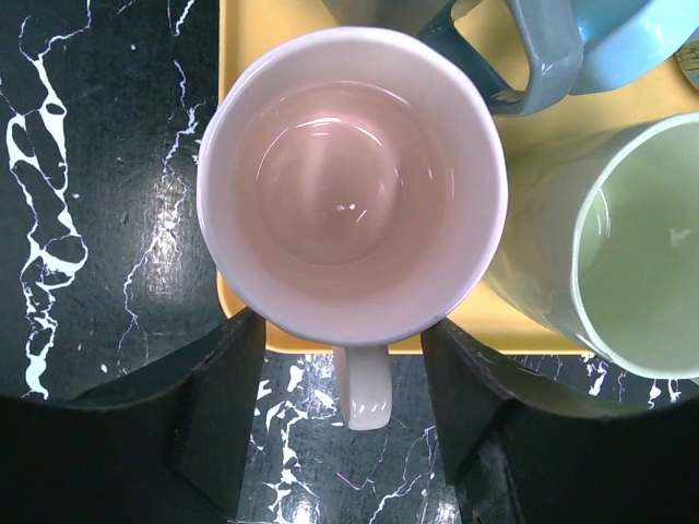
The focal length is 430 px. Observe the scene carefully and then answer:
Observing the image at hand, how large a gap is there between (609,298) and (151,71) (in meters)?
0.23

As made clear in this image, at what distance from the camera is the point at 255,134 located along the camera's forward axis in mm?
130

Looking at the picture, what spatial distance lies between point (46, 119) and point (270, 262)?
0.13 metres

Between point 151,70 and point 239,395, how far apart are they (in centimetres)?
15.4

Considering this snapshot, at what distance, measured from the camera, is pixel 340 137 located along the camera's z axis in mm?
143

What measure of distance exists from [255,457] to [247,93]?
0.19m

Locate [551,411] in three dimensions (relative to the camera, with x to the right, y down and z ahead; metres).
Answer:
(0.030, 0.022, 0.064)

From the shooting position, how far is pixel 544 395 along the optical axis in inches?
3.01

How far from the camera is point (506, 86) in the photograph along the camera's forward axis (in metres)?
0.14

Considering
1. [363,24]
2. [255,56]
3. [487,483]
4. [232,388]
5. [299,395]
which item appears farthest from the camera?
[299,395]

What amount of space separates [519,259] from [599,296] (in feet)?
0.20

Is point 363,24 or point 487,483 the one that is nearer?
point 487,483

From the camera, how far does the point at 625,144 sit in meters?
0.13

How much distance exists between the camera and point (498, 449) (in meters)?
0.08

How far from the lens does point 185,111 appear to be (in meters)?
0.19

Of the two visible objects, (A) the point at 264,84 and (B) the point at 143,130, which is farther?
(B) the point at 143,130

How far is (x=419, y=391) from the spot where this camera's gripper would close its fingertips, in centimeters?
10.3

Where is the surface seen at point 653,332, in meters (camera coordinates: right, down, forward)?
(0.116, 0.025, 0.161)

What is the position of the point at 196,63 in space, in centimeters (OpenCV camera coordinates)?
(-6.9, -9.0, 18.8)

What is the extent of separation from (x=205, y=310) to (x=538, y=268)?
15.1 centimetres

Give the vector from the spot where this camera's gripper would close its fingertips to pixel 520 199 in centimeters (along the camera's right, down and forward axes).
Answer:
(6.9, -4.6, 1.9)

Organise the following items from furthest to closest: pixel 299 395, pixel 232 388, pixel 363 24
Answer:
pixel 299 395 > pixel 363 24 > pixel 232 388

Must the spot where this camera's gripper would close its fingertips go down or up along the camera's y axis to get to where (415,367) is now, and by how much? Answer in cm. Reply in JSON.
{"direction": "down", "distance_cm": 3.5}

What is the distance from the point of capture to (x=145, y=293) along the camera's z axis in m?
0.20

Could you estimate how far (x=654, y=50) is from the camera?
0.11 meters

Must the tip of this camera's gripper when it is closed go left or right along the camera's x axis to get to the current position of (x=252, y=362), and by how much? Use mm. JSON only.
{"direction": "left", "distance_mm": 27}

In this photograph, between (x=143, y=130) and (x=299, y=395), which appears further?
(x=299, y=395)
